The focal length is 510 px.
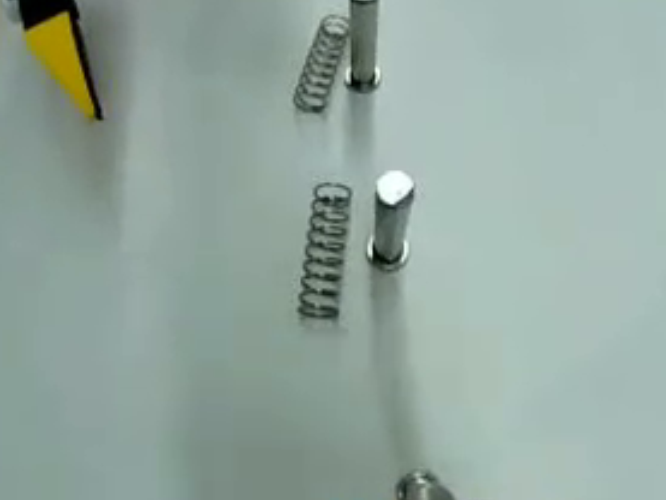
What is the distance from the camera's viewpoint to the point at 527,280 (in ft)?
0.635

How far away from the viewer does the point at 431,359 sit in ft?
0.610

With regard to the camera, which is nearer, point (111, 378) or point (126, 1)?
point (111, 378)

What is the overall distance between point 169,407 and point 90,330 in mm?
49

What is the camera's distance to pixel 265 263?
20.3 cm

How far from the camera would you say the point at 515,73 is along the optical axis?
0.229 metres

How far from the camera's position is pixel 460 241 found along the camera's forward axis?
0.201 metres

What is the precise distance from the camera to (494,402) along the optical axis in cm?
17.9

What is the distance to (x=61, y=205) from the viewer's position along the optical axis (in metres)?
0.219

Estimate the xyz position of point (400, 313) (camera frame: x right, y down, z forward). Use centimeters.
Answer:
(2.6, 2.4, 19.3)

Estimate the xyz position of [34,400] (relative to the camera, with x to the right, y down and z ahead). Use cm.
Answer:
(-13.5, 6.2, 18.9)

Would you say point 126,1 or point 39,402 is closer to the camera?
point 39,402

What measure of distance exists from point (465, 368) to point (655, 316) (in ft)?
0.291

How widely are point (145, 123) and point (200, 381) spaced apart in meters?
0.124

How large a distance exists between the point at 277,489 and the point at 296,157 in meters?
0.135

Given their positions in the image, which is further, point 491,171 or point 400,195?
point 491,171

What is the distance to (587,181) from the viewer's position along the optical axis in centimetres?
20.7

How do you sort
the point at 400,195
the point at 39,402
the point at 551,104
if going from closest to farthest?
the point at 400,195, the point at 39,402, the point at 551,104

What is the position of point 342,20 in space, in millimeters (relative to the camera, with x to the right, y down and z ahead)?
(1, -114, 236)

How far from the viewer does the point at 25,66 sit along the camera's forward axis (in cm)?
25.5

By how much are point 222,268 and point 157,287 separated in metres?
0.029

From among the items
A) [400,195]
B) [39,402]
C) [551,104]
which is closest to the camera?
[400,195]

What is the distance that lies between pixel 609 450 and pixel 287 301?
0.465ft
